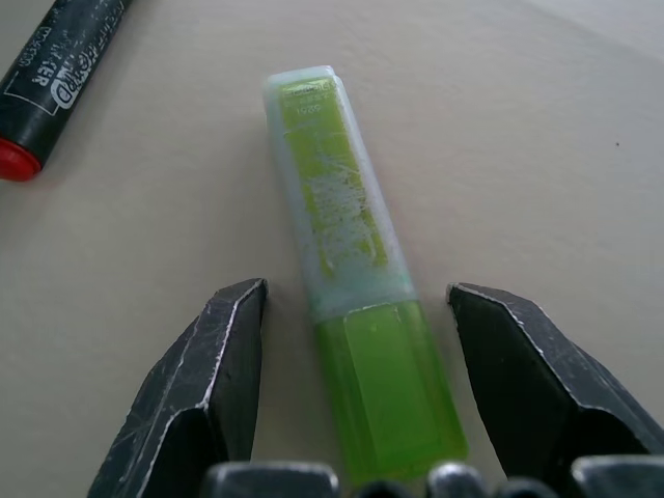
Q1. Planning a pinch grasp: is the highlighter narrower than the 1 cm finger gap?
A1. no

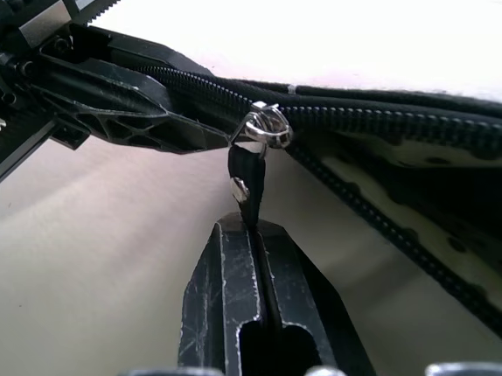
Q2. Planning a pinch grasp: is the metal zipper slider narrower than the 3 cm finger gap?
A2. yes

